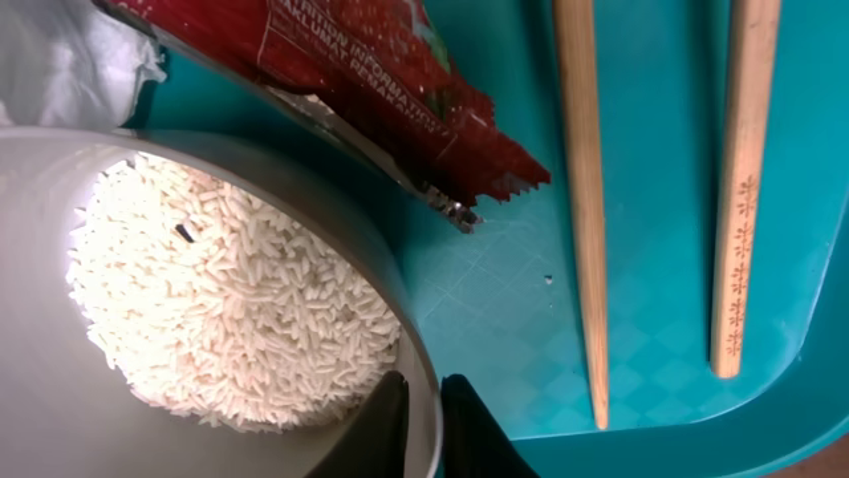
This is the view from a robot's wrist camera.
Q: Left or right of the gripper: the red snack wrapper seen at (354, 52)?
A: Left.
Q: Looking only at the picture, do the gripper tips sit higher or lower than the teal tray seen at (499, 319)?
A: Lower.
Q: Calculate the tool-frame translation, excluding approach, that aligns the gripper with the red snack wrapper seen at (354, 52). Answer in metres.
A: 0.012 m to the left, then 0.068 m up.
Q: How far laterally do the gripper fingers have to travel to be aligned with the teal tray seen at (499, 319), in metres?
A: 0.023 m to the right.
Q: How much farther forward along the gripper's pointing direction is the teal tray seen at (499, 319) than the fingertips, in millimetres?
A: 38 mm.
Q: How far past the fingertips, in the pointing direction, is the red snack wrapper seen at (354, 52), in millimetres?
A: 13 mm.
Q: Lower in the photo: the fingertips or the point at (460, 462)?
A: The point at (460, 462).
